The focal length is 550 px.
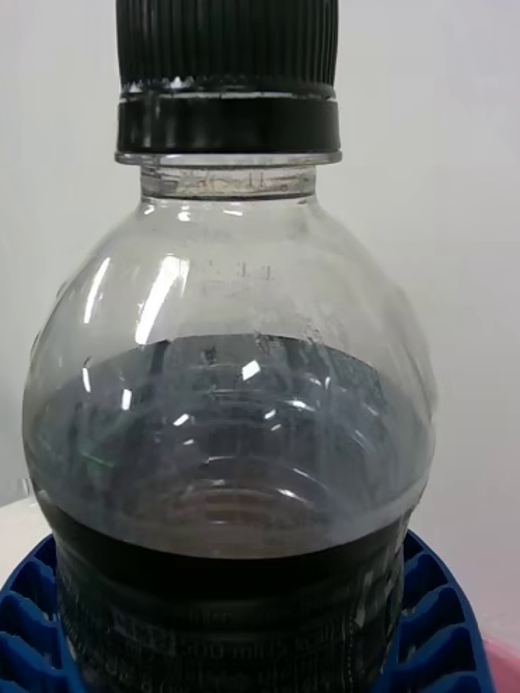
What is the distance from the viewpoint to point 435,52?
27.4cm

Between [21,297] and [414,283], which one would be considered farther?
[21,297]

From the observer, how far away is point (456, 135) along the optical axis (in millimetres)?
276

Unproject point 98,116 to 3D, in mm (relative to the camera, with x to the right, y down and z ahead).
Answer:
(-160, -228, 535)

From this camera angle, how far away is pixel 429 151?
28.8cm

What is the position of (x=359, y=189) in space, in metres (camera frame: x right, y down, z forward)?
(0.058, -0.091, 0.325)

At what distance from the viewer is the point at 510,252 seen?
268 mm

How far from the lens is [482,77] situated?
0.261 meters

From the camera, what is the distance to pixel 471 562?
0.321 metres

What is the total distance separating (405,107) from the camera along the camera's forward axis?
293mm

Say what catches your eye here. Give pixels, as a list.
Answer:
- black cap [230, 38]

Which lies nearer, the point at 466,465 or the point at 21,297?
the point at 466,465

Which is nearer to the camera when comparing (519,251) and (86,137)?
(519,251)

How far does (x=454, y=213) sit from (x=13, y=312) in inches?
30.83

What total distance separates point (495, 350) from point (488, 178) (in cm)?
8.5

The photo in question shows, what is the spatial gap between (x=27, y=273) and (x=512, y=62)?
71.0 cm

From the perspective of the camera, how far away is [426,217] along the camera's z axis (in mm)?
297

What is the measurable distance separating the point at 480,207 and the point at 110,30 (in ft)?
1.288
